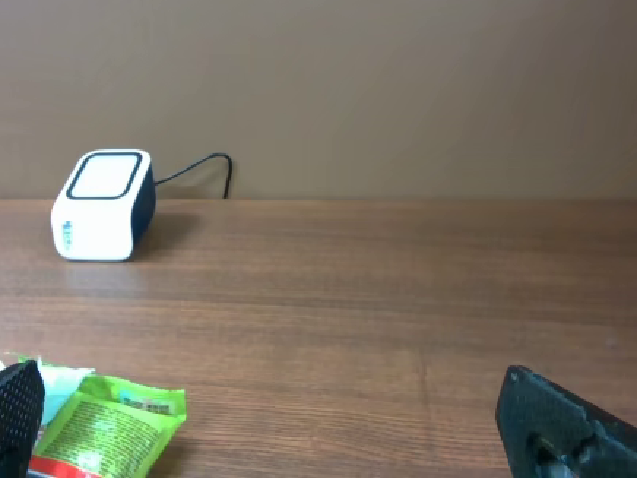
In the end effector frame, the vertical misalignment between the approach axis and the green plastic packet is 14.8 cm down.
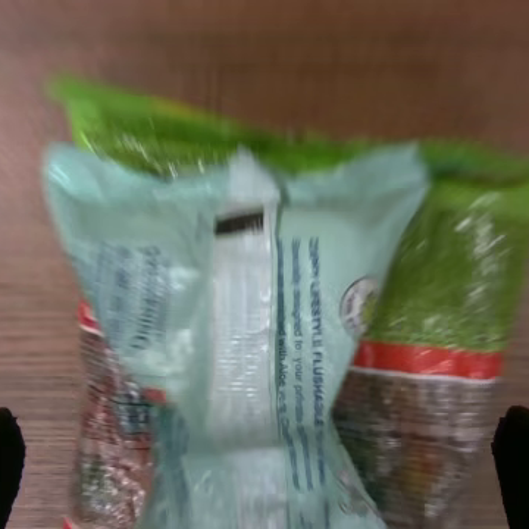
In the end effector frame, the vertical misalignment between the approach axis and the pale mint wipes packet near 232,256 is 2.8 cm up.
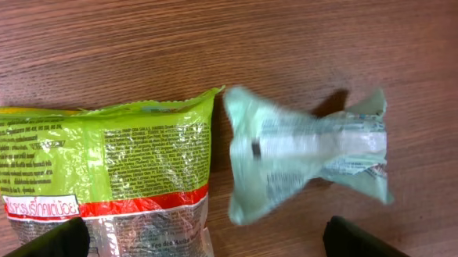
In the end effector frame, the vertical misalignment between the approach axis and the green plastic packet near 106,165 is 0.3 cm up.
